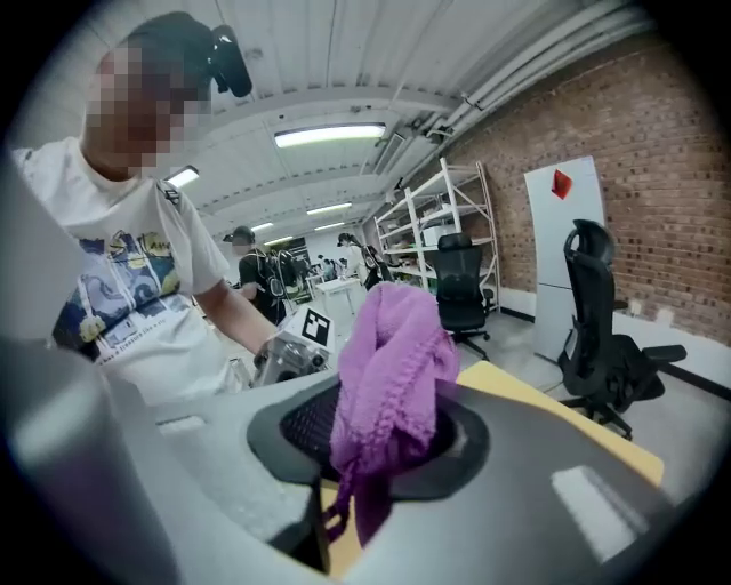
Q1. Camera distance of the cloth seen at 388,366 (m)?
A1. Approx. 0.07 m.

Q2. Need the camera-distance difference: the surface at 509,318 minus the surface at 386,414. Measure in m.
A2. Approx. 1.61 m.

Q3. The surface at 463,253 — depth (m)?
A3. Approx. 1.44 m.

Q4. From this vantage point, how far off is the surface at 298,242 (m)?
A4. Approx. 4.76 m.

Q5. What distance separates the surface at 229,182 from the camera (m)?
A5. Approx. 2.04 m.

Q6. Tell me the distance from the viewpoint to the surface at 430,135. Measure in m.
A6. Approx. 1.66 m.

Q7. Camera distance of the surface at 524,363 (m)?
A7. Approx. 1.06 m.

